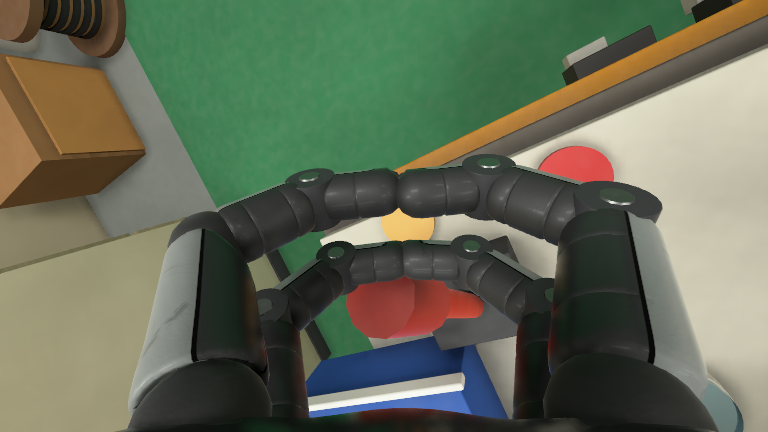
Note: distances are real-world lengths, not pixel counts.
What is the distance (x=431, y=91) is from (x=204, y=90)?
1.050 meters

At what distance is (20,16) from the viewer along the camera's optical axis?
120.8 centimetres

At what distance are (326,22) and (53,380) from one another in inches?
52.28

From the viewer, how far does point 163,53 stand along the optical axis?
1.439 meters

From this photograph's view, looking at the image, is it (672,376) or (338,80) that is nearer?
(672,376)

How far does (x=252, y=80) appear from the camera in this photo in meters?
1.321

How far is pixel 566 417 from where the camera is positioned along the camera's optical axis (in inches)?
1.58

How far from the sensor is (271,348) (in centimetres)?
8.9

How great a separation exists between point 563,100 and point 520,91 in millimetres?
769

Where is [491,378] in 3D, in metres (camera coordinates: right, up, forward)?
(0.125, -0.189, 0.360)

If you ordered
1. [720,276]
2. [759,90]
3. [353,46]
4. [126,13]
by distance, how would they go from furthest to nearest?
[126,13]
[353,46]
[720,276]
[759,90]

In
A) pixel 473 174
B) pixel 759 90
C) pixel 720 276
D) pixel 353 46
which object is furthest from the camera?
pixel 353 46

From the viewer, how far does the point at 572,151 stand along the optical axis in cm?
26.8

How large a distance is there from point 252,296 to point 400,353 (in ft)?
1.106

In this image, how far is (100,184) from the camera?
175.8 cm

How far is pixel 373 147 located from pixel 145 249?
861 millimetres

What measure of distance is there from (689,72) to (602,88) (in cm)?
7.0

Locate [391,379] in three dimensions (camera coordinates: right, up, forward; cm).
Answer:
(0.8, -17.2, 32.6)

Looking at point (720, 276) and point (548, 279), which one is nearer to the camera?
point (548, 279)

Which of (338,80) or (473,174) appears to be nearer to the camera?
(473,174)

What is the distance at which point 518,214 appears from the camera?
0.279ft

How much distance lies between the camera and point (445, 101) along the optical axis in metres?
1.090

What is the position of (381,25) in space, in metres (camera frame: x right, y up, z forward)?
(-0.009, 0.676, 1.096)
